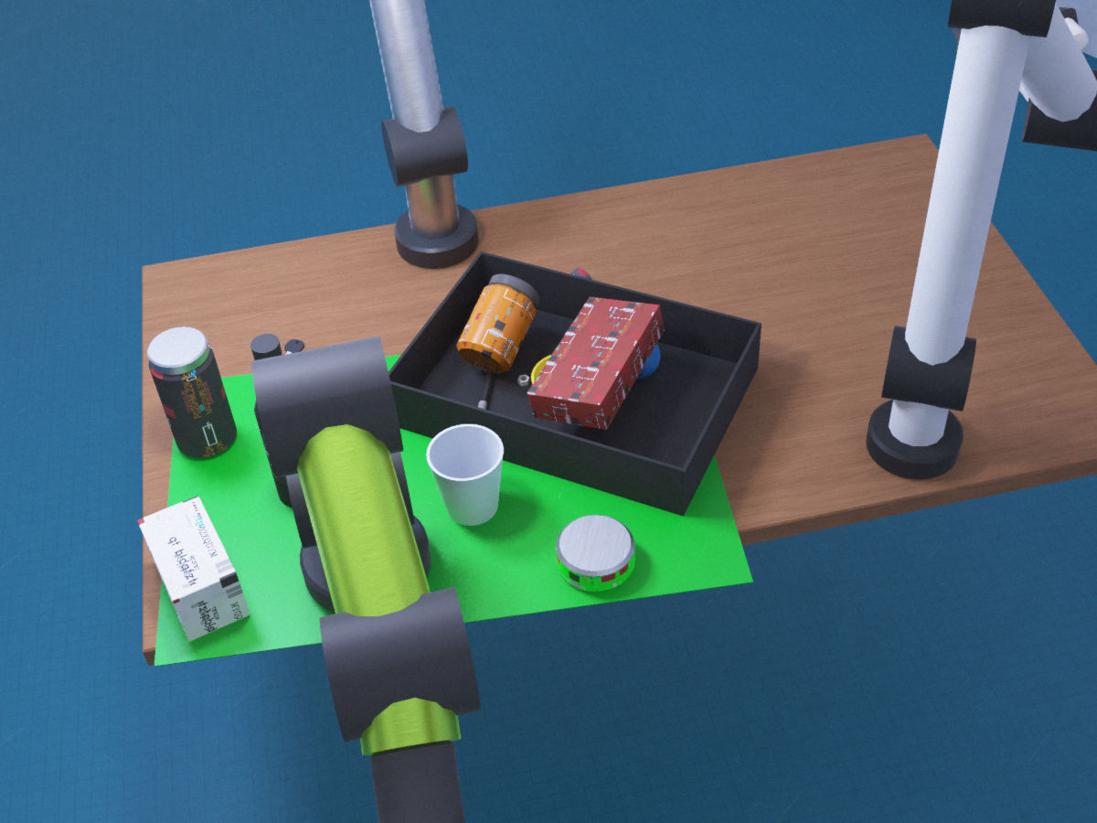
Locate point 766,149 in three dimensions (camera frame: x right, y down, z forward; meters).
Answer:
(0.498, -0.599, 3.106)

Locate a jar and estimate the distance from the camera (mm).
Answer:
[498,324], 1638 mm

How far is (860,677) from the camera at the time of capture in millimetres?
2108

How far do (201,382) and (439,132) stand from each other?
1.501 feet

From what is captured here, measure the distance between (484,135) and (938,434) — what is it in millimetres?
1895

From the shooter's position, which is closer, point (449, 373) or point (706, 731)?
point (449, 373)

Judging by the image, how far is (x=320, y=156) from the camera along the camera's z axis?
317.3cm

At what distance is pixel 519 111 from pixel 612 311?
1745 millimetres

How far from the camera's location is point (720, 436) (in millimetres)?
1596

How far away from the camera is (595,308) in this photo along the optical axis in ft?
5.401

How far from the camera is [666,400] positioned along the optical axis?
1.653 meters

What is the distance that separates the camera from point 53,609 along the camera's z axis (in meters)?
2.279

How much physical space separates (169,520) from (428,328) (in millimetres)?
397

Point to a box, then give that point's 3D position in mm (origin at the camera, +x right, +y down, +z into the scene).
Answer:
[194,568], at (-369, 163, 1416)

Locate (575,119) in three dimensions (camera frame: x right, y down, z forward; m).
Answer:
(0.064, -0.695, 3.230)

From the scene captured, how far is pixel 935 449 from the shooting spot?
153.4 centimetres

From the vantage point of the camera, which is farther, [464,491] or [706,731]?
[706,731]

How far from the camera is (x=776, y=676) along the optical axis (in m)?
2.117

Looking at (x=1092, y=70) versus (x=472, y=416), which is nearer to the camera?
(x=1092, y=70)
